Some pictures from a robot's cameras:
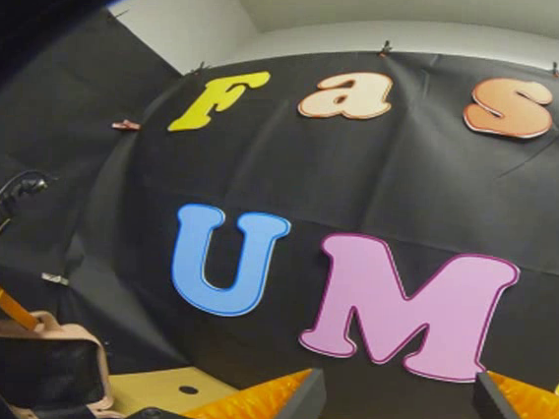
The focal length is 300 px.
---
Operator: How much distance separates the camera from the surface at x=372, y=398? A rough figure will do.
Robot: approx. 46 cm
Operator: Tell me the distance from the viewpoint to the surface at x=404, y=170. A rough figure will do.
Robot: approx. 56 cm
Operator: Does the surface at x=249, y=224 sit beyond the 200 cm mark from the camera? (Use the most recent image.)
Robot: no
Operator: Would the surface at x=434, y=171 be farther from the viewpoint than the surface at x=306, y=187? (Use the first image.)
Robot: no
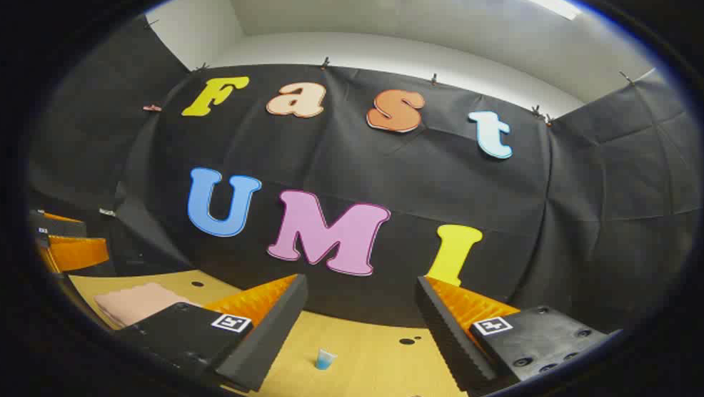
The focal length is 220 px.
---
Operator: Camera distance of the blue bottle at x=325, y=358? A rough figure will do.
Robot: approx. 39 cm
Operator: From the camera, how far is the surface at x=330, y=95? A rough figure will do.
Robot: approx. 78 cm
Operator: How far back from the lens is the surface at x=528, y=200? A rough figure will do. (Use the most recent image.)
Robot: approx. 63 cm
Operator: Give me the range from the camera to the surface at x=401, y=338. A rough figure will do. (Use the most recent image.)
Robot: approx. 65 cm
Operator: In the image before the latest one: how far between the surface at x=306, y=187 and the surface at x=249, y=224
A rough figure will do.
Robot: approx. 17 cm
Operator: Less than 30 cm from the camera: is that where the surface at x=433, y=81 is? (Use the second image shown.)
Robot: no
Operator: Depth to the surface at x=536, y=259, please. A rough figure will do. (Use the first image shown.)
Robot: approx. 37 cm
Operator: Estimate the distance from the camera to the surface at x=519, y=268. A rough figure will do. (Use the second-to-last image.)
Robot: approx. 38 cm
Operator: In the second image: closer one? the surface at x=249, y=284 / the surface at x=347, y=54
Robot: the surface at x=249, y=284
